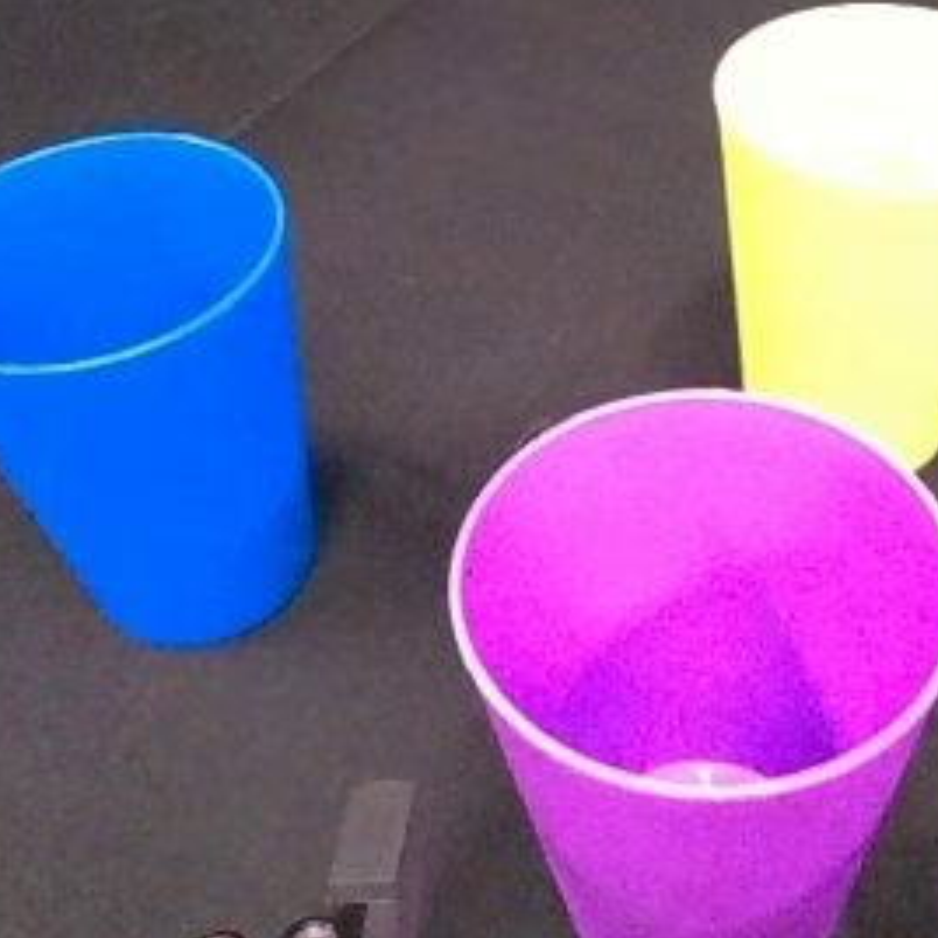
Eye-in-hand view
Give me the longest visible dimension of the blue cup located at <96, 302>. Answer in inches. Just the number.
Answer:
3.6
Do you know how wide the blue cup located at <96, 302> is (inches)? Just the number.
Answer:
2.2
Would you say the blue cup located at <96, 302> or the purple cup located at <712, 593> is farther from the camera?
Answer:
blue cup
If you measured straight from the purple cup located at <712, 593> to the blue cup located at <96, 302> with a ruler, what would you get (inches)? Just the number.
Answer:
5.2
